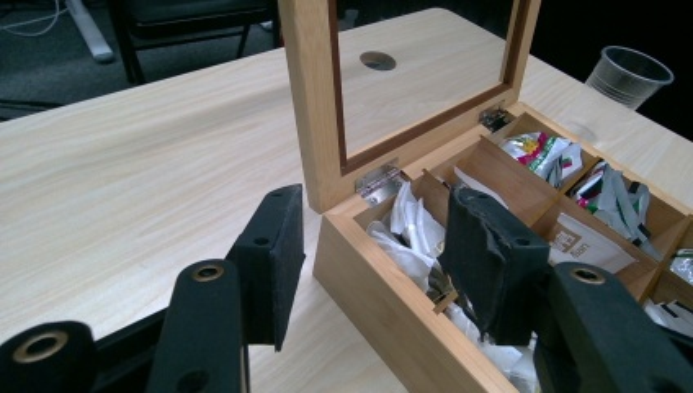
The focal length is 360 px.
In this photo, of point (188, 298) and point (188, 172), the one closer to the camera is point (188, 298).
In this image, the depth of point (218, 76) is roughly 16 inches.
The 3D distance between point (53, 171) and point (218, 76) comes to 7 inches.
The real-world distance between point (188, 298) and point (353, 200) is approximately 6 inches.
